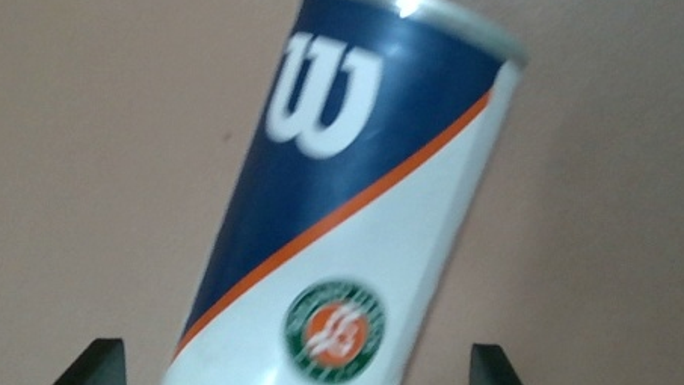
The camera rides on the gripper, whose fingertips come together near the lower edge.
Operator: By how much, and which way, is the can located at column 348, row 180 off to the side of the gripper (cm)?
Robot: Right 1.4 centimeters
